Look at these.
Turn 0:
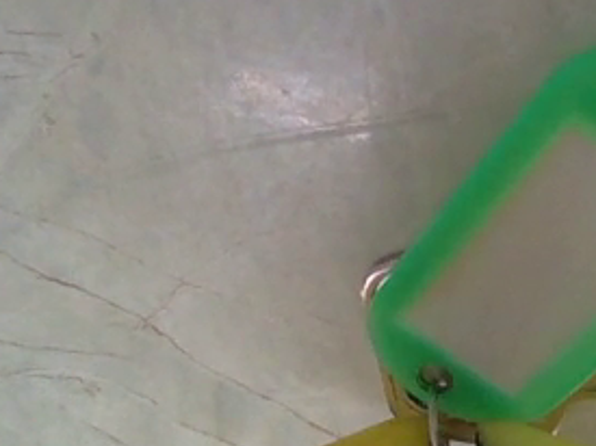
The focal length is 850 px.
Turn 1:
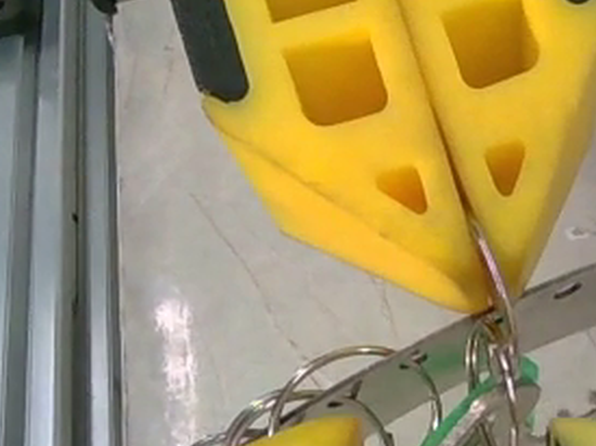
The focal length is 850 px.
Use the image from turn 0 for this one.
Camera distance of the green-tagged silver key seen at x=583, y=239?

Roughly 7.3 cm from the viewpoint.

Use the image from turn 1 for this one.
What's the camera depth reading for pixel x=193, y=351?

I'd say 30.5 cm.

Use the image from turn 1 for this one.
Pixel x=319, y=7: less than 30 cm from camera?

Yes

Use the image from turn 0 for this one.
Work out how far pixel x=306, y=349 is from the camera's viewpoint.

Approximately 10.2 cm.

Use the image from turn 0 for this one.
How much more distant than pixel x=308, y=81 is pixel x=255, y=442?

Pixel x=255, y=442 is 3.3 cm farther back.

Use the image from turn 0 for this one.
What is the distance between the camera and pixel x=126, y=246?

Estimated at 10.3 cm.

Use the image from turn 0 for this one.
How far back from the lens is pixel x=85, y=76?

Looks like 9.2 cm.

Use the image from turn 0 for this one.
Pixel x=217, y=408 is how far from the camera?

Close to 11.3 cm.

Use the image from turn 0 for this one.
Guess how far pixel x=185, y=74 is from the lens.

The camera is 8.7 cm from pixel x=185, y=74.

